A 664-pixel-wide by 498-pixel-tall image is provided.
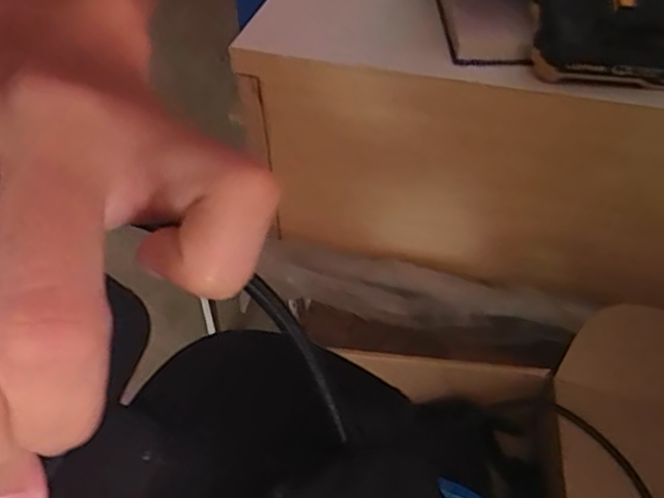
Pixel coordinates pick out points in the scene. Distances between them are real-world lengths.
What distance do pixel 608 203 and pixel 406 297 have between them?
179 millimetres

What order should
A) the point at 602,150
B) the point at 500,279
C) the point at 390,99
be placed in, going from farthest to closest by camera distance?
1. the point at 500,279
2. the point at 390,99
3. the point at 602,150

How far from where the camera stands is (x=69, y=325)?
100 mm

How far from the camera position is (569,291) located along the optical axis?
1.764ft

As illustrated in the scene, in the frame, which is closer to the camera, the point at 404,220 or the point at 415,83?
the point at 415,83

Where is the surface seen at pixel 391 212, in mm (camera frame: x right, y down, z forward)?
(53, -32, 548)

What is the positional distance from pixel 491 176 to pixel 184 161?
39.5 cm

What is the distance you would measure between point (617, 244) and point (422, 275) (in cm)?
16.4

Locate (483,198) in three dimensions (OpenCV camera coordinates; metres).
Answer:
(0.125, -0.042, 0.506)

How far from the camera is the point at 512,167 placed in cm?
47.1

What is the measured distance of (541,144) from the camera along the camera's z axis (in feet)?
1.461

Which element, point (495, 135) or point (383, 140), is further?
point (383, 140)

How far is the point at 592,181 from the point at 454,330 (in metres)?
0.161

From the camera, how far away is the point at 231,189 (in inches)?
4.55

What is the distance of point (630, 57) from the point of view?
406mm

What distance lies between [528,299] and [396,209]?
0.138 m

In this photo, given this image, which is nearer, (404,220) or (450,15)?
(450,15)

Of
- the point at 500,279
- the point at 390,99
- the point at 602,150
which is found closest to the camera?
the point at 602,150

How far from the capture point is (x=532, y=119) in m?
0.428

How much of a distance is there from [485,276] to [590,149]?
0.157 meters

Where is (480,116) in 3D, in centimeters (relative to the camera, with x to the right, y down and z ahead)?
(10.7, -9.5, 44.5)

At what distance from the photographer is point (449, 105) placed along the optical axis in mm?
452

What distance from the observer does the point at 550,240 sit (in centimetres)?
51.1
